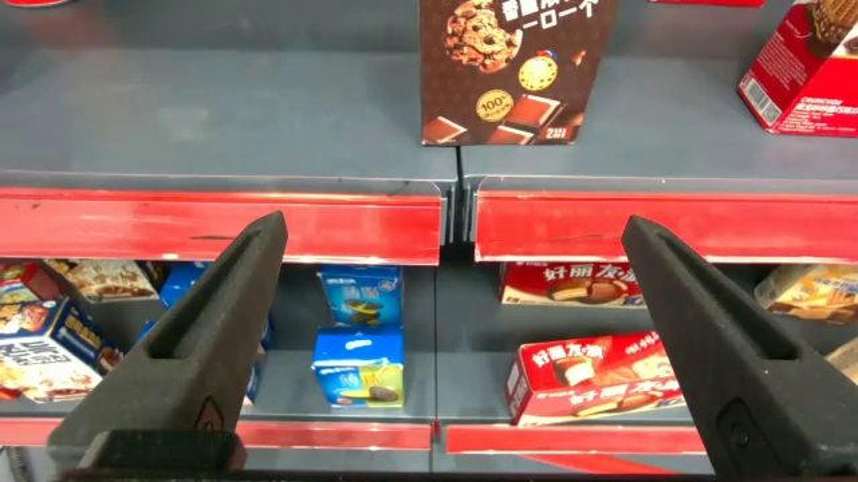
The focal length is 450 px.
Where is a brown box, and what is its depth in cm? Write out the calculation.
Pixel: (511, 51)
Edges: (421, 72), (595, 72)
Apparent size = 595 − 421 = 174 px
Real size ≈ 8.7 cm
Distance from the camera = focal length × real size ÷ apparent size = 450 × 8.7 ÷ 174 = 22.5 cm
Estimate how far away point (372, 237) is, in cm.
24.7
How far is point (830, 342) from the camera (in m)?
0.605
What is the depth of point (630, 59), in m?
0.314
